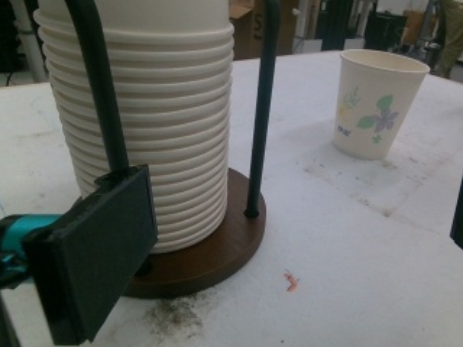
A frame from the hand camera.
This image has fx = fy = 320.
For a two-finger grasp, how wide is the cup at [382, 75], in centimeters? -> 5.8
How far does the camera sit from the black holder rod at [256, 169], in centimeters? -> 16.2
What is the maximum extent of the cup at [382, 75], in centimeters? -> 9.8
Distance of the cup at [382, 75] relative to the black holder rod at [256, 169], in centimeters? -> 13.4
